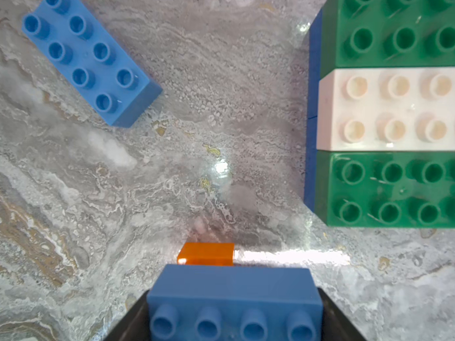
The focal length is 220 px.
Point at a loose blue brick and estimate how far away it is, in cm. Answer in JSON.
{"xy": [87, 53], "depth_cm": 11.3}
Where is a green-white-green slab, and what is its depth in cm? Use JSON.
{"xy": [406, 105], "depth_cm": 9.1}
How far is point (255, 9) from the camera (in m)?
0.124
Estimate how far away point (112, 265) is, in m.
0.147
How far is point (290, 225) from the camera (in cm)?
13.9
